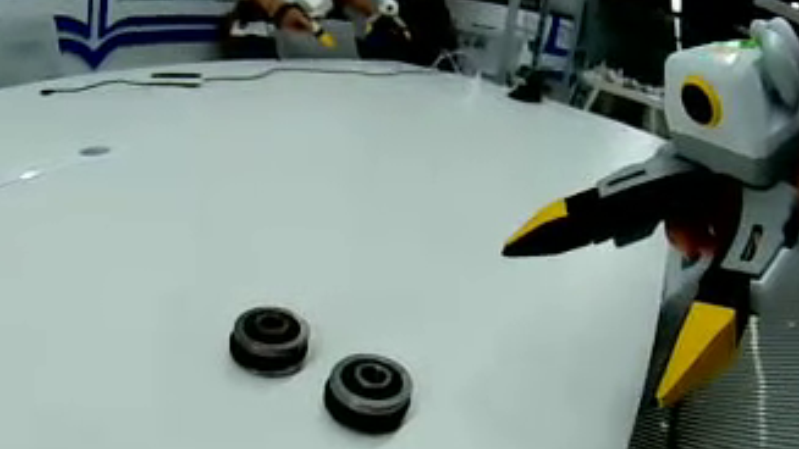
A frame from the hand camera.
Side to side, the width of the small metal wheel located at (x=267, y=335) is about 1.6in.
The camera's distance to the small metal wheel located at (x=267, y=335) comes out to 10.9in.
